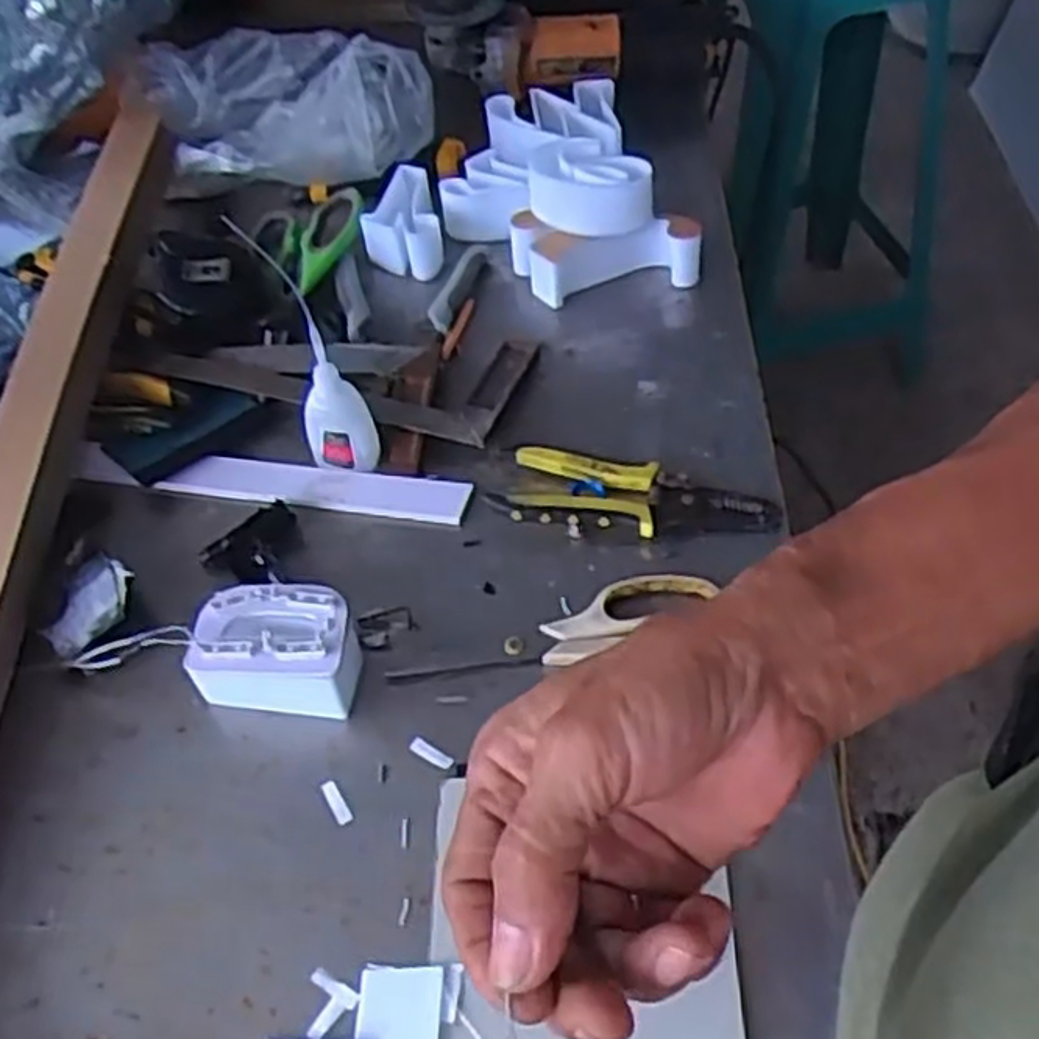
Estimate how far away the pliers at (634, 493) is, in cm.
63.9
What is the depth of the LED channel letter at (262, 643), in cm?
57.3
